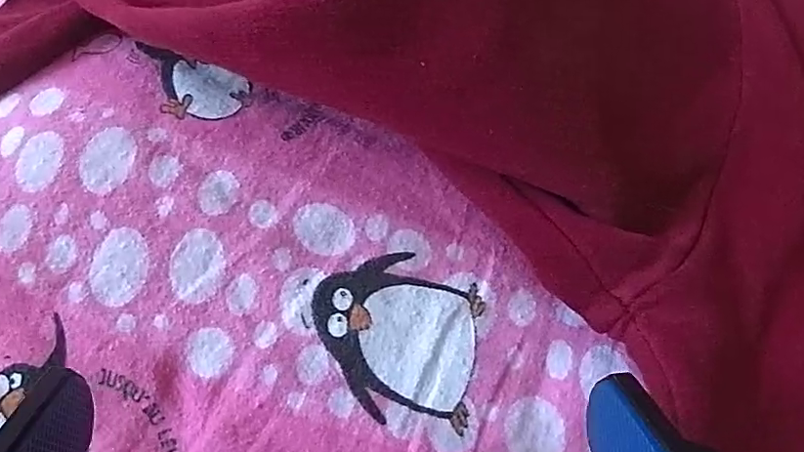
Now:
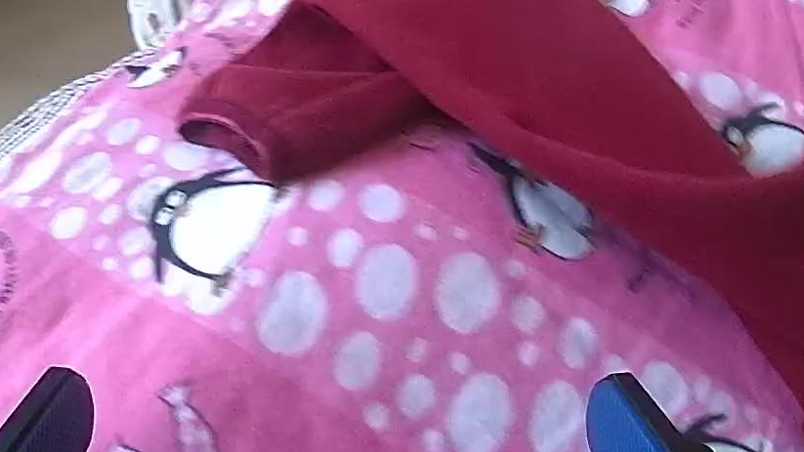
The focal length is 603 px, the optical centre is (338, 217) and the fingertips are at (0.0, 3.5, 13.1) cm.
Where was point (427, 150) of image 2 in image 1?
[96, 55]
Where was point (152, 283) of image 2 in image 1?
out of view
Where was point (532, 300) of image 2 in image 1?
[170, 158]
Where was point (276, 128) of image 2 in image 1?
out of view
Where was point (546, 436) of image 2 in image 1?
[188, 282]
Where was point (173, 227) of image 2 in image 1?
out of view
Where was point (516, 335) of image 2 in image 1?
[152, 191]
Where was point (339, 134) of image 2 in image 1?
[15, 54]
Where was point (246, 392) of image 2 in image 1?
out of view
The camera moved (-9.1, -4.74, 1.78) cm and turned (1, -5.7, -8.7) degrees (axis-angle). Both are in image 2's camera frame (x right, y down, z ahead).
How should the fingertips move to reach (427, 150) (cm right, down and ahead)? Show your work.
Same point in image 1: (96, 55)
Lens distortion: too large to triangulate
Depth by eye: about 20.3 cm
Right of the camera = (x - centre x) * depth / focal length = (427 - 338) * 20.3 / 603 = 3.0 cm
Down from the camera = (y - centre y) * depth / focal length = (150 - 217) * 20.3 / 603 = -2.3 cm
From the fingertips = (right, down, depth) - fingertips = (3.0, -2.3, 20.3) - (0.0, 3.5, 13.1) = (3.0, -5.8, 7.2) cm
If I closed now, would that point be between the fingertips? no
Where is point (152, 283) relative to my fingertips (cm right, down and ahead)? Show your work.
Same point in image 1: out of view, so can't triangulate
Depth by eye: about 18.1 cm
Right of the camera: about -5.8 cm
Down from the camera: about 2.1 cm
From the fingertips = (right, down, depth) - fingertips = (-5.8, 2.1, 18.1) - (0.0, 3.5, 13.1) = (-5.8, -1.4, 5.0) cm
If I closed now, would that point be between the fingertips? no
